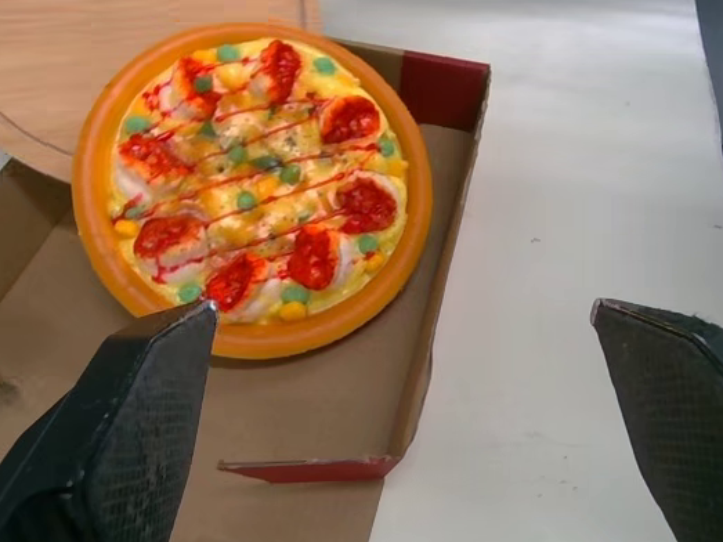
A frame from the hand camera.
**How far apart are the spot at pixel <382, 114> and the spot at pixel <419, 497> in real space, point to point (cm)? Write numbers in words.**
Eighteen centimetres

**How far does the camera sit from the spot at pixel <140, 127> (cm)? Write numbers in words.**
Twenty-six centimetres

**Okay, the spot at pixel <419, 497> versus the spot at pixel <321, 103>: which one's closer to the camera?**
The spot at pixel <419, 497>

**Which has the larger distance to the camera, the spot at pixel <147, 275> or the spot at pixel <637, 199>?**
The spot at pixel <637, 199>

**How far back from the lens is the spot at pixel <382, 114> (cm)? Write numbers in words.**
Twenty-eight centimetres

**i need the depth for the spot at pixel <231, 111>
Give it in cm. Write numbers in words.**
Twenty-seven centimetres

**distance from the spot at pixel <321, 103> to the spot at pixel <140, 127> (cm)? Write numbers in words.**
Nine centimetres

